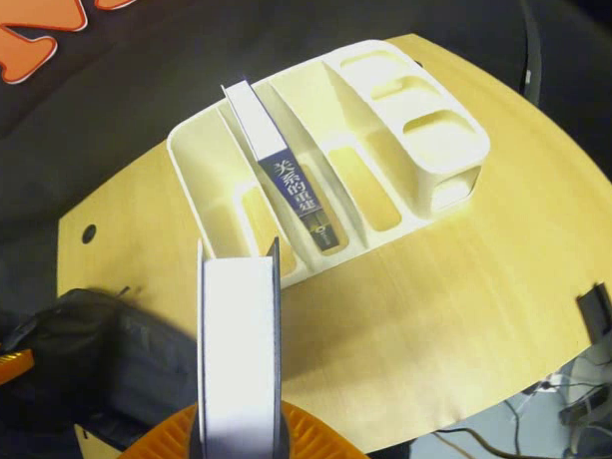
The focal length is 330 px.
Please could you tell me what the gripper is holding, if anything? A book with dark covers
Depth of point x=351, y=431 from the viewer? Report lengths in centimeters. Roughly is fine. 34
When you look at this photo, can you tell me which of the two, the point at pixel x=286, y=171 or the point at pixel x=87, y=348, is positioned farther away from the camera that took it? point at pixel x=87, y=348
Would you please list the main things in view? Two books, cream organiser, wooden table, orange gripper fingers, black bag-like object, cables
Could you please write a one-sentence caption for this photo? A gripper holds one book near a cream organiser on a wooden table, where another book already stands in a slot.
